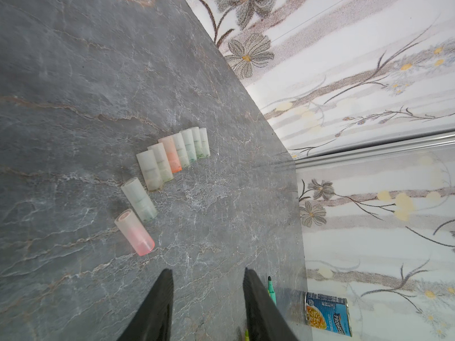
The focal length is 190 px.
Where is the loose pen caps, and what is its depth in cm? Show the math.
Position in the image: (164, 161)
Edges: (154, 144), (170, 179)
Size in the image = sqrt((170 - 154)**2 + (179 - 144)**2) = 38 px
True size ~ 3.6 cm
Depth = focal length * true size / size in the image = 190 * 3.6 / 38 = 18.0 cm
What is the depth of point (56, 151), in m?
0.127
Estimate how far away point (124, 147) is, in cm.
16.8
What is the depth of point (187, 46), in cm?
27.4
